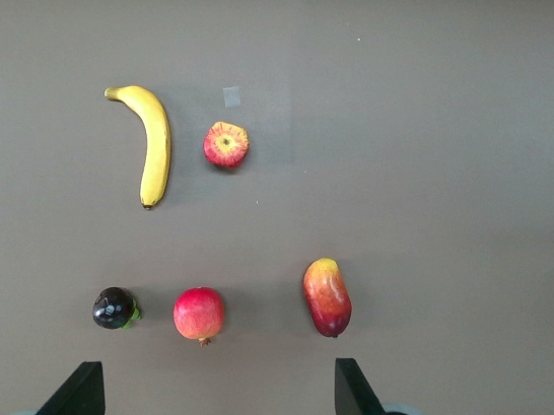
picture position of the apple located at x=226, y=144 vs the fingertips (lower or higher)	higher
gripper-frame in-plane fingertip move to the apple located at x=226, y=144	left 0.7 inches; up 5.3 inches
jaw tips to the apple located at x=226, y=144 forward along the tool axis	15.9 inches
